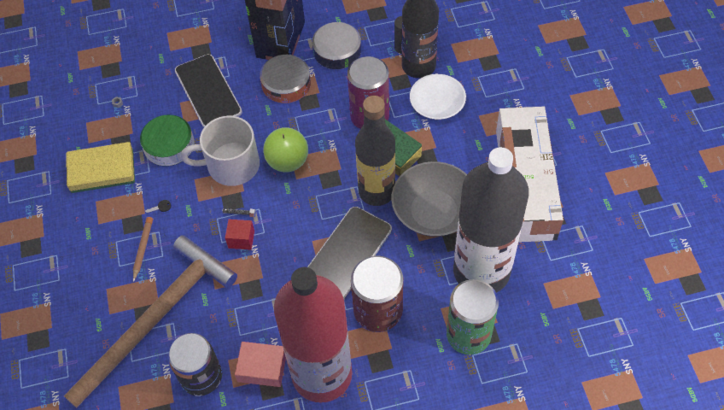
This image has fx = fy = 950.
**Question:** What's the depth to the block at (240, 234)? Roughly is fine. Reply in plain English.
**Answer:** About 1.5 meters from the camera.

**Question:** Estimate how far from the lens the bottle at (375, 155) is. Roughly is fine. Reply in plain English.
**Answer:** That's 1.4 meters.

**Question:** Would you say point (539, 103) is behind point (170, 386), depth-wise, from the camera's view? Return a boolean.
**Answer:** True

